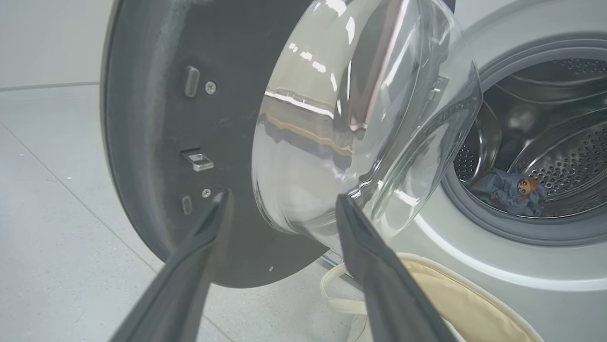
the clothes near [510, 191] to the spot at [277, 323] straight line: 57.0 centimeters
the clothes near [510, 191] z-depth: 55.5 centimeters
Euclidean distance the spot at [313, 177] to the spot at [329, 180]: 1.2 centimeters
